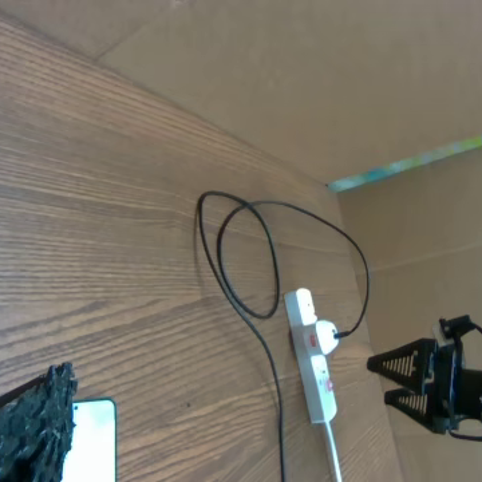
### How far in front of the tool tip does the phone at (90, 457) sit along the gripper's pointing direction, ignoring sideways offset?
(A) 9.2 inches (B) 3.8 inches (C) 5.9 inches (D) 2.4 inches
C

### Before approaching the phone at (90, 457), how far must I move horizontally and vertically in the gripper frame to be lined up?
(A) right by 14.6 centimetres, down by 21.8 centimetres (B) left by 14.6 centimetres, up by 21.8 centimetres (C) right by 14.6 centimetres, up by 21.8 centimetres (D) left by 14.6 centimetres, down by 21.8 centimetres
D

